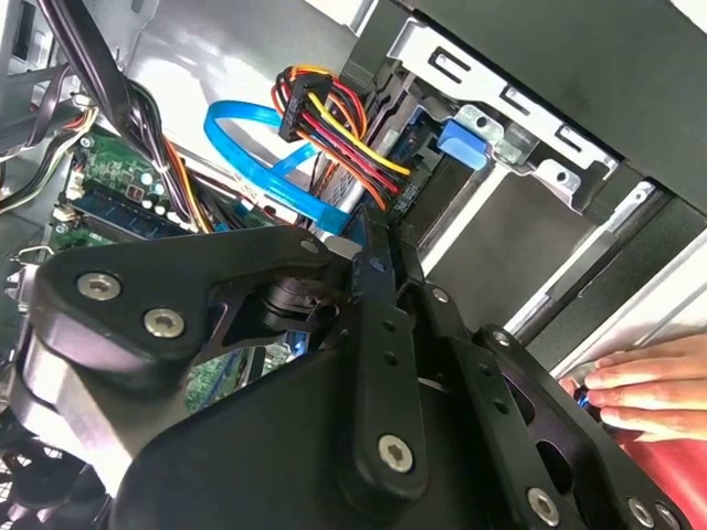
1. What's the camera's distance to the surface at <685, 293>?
37.5 centimetres
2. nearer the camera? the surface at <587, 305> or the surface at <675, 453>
the surface at <587, 305>
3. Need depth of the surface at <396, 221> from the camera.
15.9 centimetres
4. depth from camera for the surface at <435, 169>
15.7 centimetres
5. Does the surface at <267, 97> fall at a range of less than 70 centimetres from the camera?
yes
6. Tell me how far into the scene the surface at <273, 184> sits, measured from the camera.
16.3 centimetres
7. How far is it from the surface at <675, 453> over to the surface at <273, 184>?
62.0 centimetres
